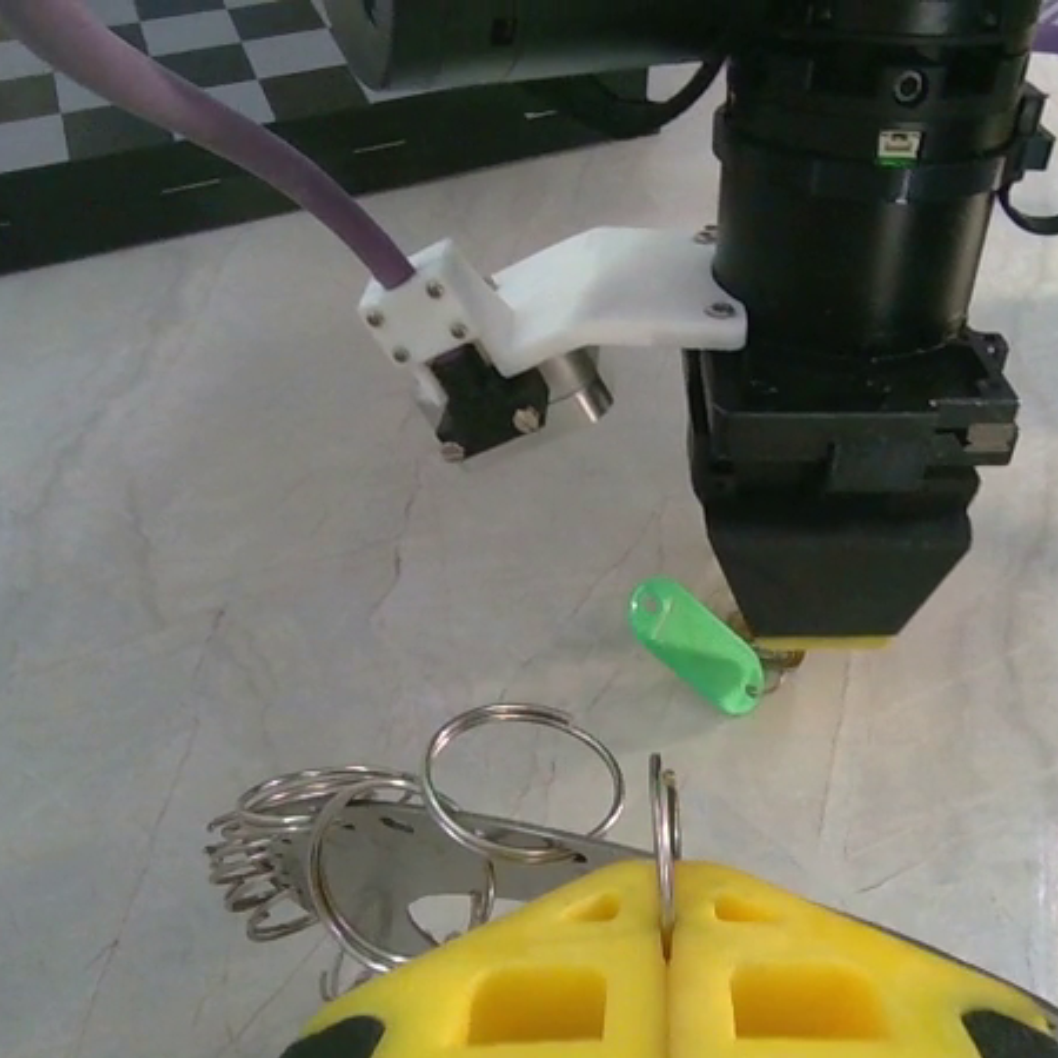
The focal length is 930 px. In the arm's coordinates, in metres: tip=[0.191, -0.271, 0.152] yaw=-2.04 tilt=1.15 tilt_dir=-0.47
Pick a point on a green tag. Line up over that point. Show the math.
Green tag: at (682, 635)
Where the gripper would land: below the picture
Gap right in the picture: about 0.006 m
Gap up in the picture: about 0.107 m
Picture right, in the arm's axes = (cos(yaw), sin(yaw)) = (cos(-2.04), sin(-2.04)) = (-0.452, -0.892)
Picture up, in the arm's axes = (-sin(yaw), cos(yaw)) = (0.892, -0.452)
Move = gap right * picture right + gap up * picture up = 0.006 * (-0.452, -0.892) + 0.107 * (0.892, -0.452) = (0.093, -0.054) m
Goal = tip + move = (0.191, -0.271) + (0.093, -0.054) = (0.284, -0.325) m
Distance to move = sqrt(0.093^2 + (-0.054)^2) = 0.108 m
Lined up before moving (within 0.02 m)? 0.108 >= 0.02, so no
